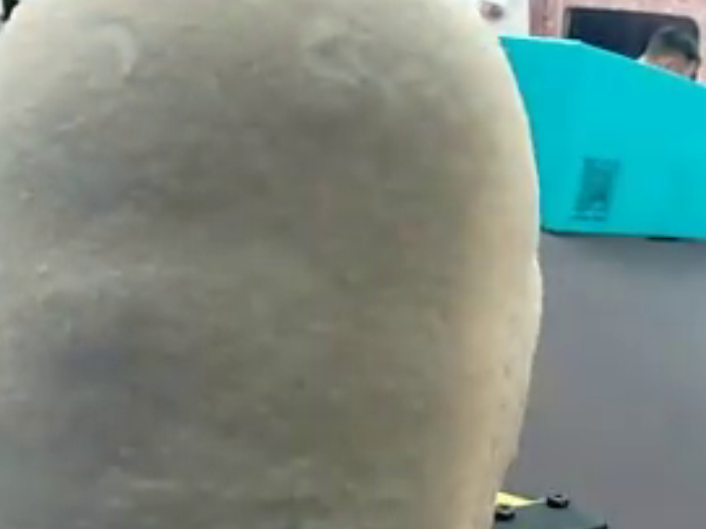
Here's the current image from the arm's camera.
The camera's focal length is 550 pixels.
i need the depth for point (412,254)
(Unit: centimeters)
5.0 centimeters
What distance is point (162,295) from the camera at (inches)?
1.7 inches
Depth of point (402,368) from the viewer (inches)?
2.0 inches
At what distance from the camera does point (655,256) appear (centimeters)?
38.9 centimeters
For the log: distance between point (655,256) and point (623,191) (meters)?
0.056 meters
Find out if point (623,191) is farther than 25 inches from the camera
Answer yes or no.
no
